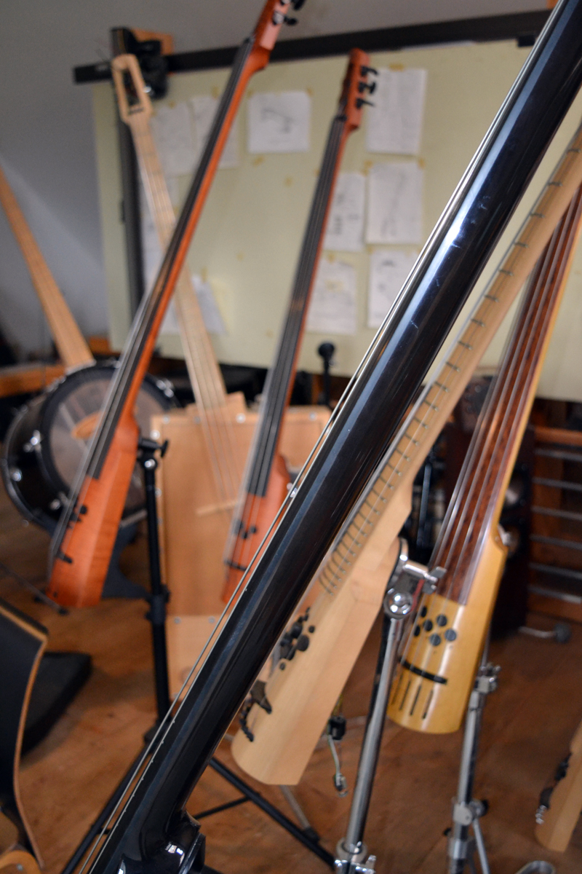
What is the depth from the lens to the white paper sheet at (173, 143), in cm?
265.6
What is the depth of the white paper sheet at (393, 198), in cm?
224.4
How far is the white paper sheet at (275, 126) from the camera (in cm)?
241.2
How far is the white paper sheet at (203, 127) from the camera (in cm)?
254.7
